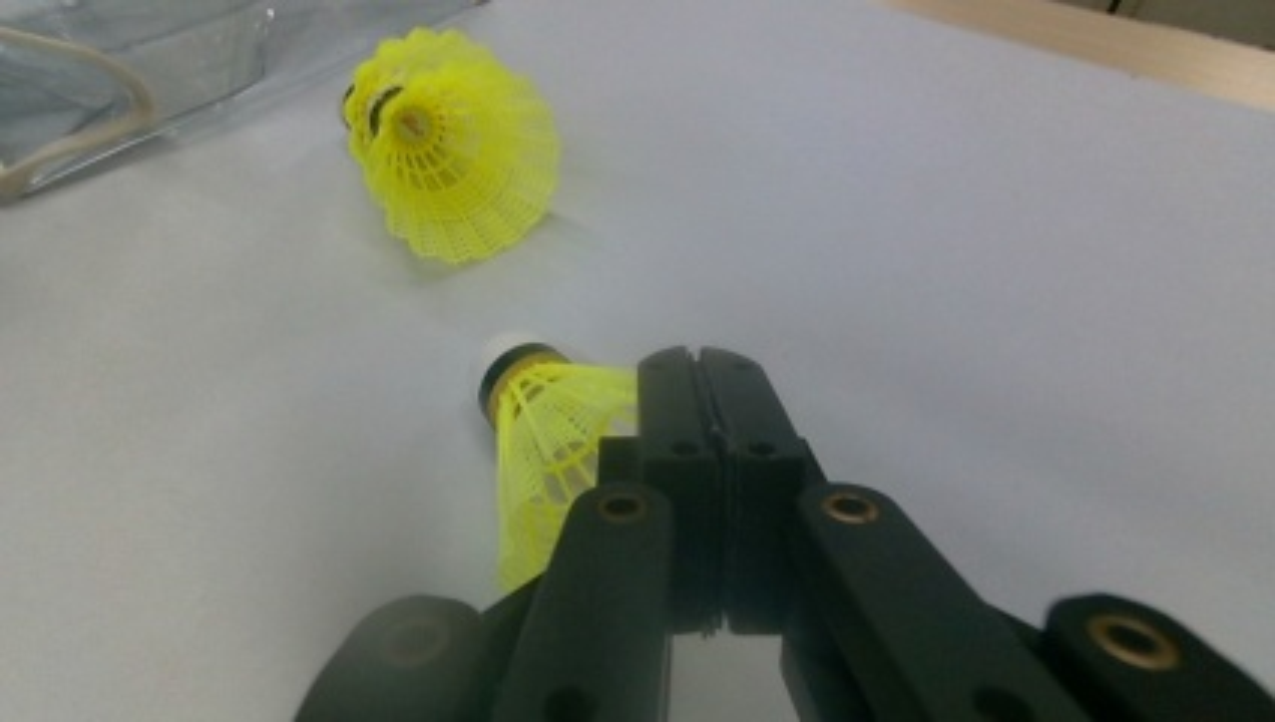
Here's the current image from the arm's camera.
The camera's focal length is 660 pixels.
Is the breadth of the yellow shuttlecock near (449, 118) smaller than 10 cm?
Yes
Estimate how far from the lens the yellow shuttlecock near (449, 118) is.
24.1 cm
